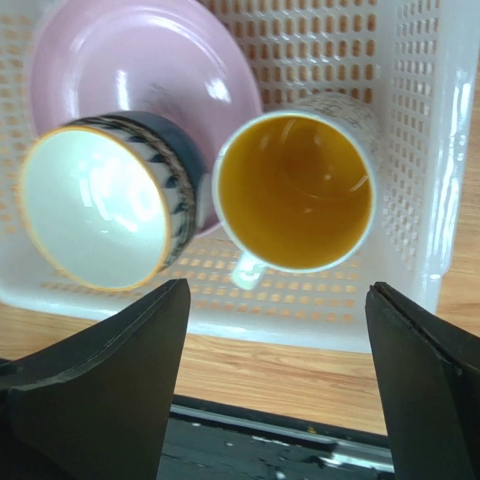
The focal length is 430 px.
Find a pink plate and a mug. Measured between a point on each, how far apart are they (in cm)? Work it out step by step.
Pink plate: at (129, 54), depth: about 33.9 cm
Mug: at (114, 182), depth: about 27.1 cm
Offset in the image plane: about 11.1 cm
Depth offset = 33.9 - 27.1 = 6.8 cm
Distance = sqrt(offset in the image plane^2 + depth offset^2) = sqrt(11.1^2 + 6.8^2) = 13.0 cm
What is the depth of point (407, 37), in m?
0.258
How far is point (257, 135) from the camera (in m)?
0.238
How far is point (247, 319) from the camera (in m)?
0.292
